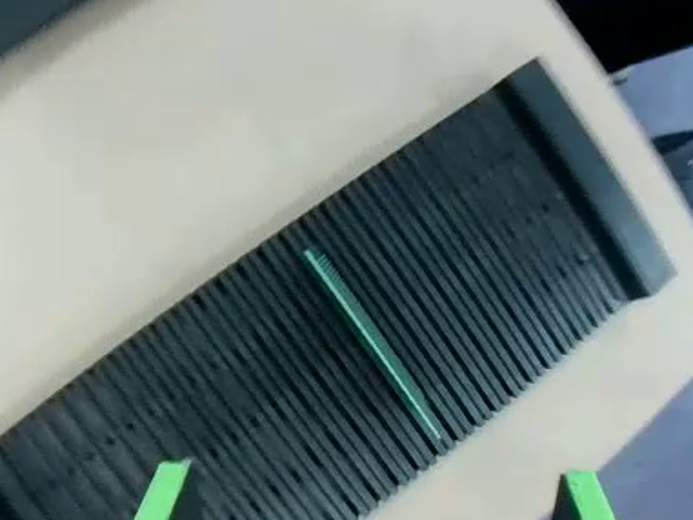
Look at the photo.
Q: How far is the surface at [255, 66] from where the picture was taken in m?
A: About 0.424 meters.
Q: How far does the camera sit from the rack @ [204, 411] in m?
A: About 0.379 meters.
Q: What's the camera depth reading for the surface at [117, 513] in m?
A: About 0.364 meters.
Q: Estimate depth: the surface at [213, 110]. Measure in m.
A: About 0.417 meters.
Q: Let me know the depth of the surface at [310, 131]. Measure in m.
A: About 0.427 meters.
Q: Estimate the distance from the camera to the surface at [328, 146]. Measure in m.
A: About 0.428 meters.
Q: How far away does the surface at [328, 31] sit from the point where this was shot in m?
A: About 0.435 meters.
